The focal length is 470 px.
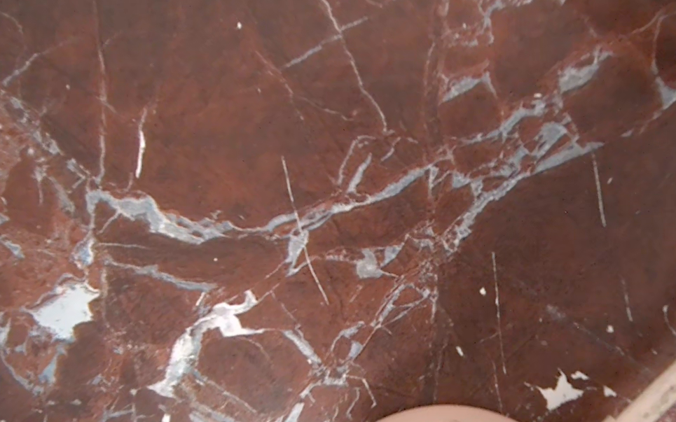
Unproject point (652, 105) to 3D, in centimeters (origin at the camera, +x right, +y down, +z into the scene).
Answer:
(9.5, -3.1, 13.0)

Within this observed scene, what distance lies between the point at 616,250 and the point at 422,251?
0.060 meters

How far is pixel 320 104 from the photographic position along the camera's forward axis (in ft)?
0.512

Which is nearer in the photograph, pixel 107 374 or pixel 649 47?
pixel 649 47

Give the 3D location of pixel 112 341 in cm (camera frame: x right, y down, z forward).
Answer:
(-6.9, 4.0, 16.7)

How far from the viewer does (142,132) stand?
0.170 metres

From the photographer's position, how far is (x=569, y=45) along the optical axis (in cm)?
13.8

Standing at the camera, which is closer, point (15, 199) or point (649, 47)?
point (649, 47)

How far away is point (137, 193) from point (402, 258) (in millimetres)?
86

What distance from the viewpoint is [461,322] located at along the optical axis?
5.49 inches

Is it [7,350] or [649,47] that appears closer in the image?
[649,47]

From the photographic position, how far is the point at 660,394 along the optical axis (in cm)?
11.8

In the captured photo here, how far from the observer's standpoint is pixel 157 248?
0.543 feet

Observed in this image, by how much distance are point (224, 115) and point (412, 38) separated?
63 mm

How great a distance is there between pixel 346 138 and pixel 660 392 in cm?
11.9

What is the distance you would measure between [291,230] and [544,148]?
8.2 cm

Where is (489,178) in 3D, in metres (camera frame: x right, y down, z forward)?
(0.047, -0.009, 0.141)

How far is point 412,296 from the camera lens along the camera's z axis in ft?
0.472

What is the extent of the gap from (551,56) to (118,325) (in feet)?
0.514

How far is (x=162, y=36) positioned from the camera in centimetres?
17.0

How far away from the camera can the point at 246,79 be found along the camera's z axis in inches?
6.40
